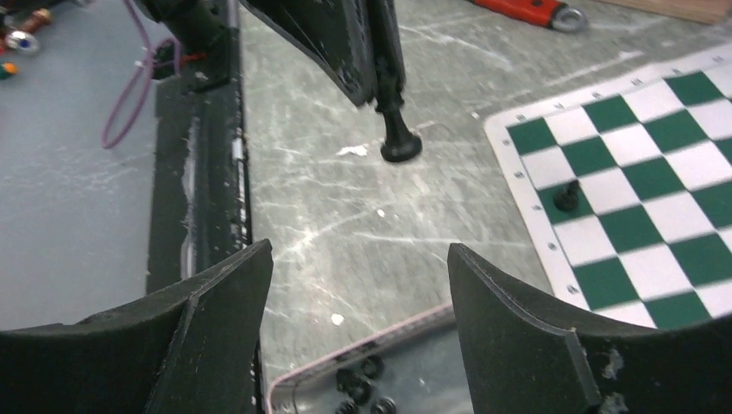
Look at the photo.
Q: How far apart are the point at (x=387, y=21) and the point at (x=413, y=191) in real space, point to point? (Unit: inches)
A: About 9.1 in.
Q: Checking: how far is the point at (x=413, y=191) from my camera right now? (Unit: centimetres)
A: Roughly 36.8 cm.
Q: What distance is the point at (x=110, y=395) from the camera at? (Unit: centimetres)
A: About 6.0 cm from the camera.
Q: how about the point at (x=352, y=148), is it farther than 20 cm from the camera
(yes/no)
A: yes
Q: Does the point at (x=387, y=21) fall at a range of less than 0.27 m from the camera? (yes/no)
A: yes
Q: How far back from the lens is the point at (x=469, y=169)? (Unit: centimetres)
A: Roughly 36.4 cm.
